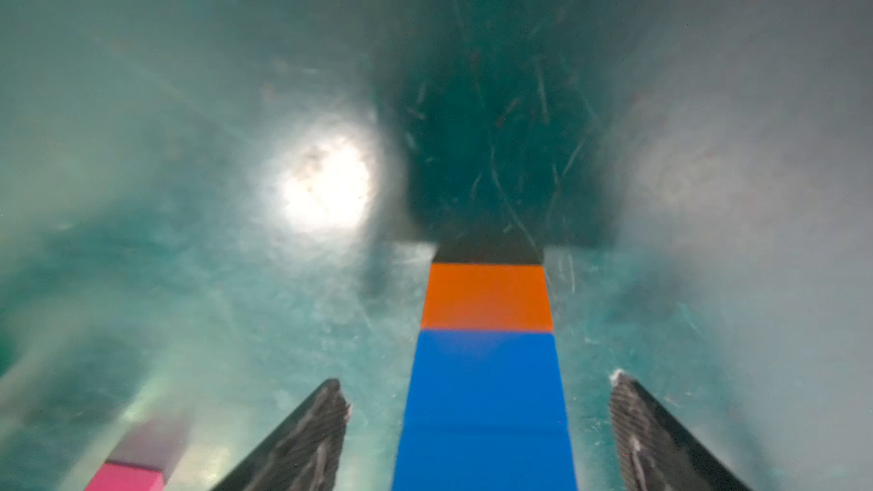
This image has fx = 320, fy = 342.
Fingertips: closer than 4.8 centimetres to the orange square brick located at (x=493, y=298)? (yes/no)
yes
